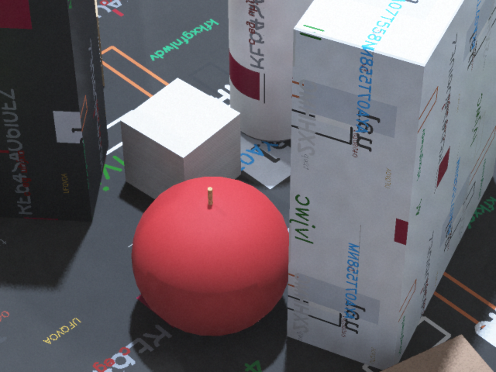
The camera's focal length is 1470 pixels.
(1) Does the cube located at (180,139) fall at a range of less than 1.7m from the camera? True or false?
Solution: true
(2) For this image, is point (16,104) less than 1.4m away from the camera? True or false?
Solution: true
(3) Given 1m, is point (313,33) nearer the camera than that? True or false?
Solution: true
